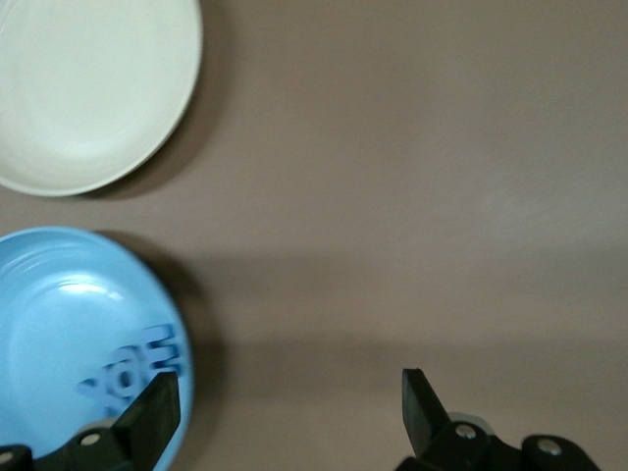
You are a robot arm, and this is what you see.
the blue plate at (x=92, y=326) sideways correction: Left: 152 mm.
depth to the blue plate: 276 mm.
